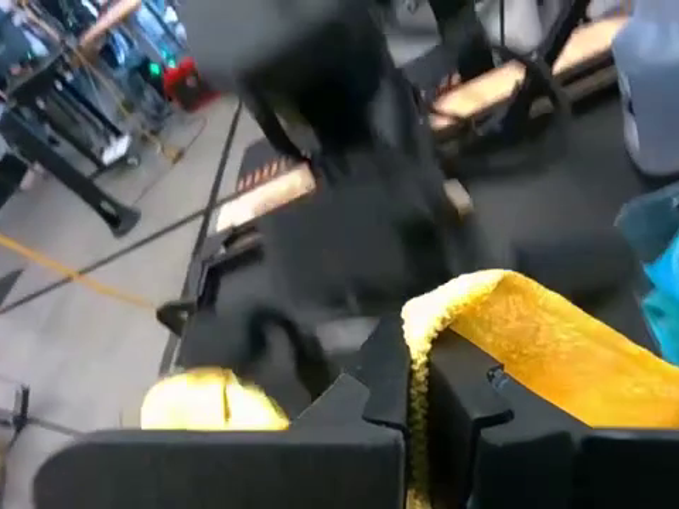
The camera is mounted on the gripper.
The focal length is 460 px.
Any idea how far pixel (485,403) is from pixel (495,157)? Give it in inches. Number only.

22.2

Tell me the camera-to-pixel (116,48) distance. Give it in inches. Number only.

156.1

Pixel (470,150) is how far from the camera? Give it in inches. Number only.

24.0

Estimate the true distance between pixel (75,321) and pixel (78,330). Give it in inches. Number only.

4.3

